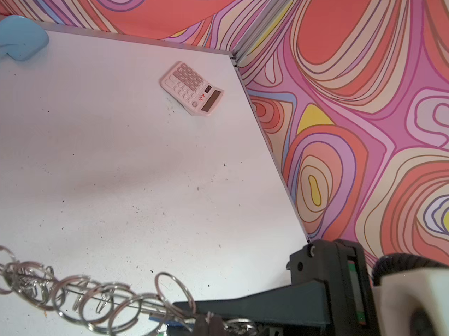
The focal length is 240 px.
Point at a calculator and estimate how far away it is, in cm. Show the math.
Location: (182, 82)
Edge pixels: (166, 73), (214, 107)
Span in the image = √((214 − 166)² + (107 − 73)²) = 59 px
True span ≈ 14.8 cm
Depth = focal length × true span / span in the image = 240 × 14.8 / 59 = 60.2 cm
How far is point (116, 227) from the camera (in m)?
0.443
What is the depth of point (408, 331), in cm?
6.6
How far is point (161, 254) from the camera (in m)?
0.473
